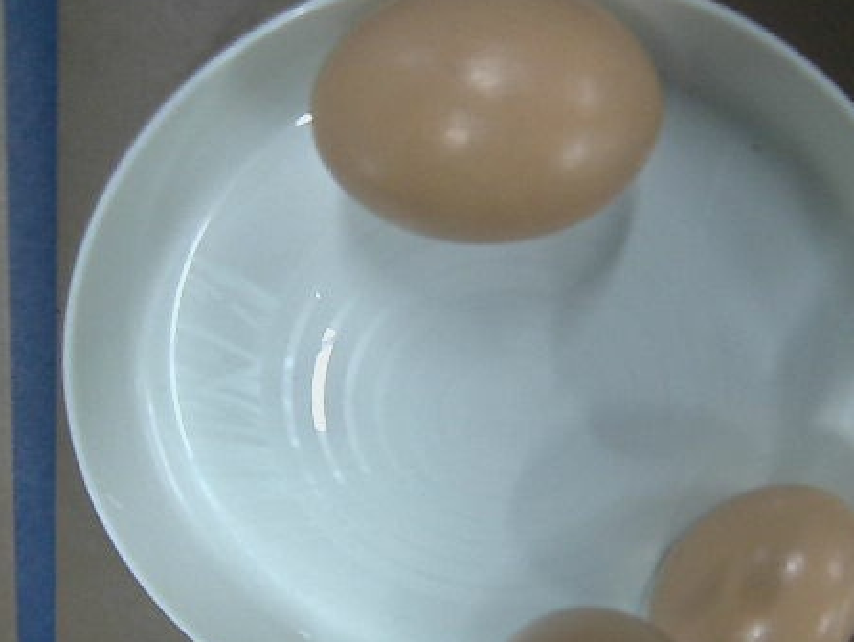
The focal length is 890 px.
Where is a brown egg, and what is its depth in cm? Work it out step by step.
Location: (483, 115)
Edge pixels: (313, 115), (661, 115)
Span in the image = 661 - 313 = 348 px
Physical span ≈ 5.8 cm
Distance from the camera = focal length * physical span / span in the image = 890 * 5.8 / 348 = 14.8 cm
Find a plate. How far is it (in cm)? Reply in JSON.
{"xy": [372, 445], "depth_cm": 20.7}
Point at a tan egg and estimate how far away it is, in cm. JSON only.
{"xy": [763, 589], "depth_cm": 18.7}
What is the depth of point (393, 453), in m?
0.208
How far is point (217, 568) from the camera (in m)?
0.221
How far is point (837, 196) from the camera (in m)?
0.172
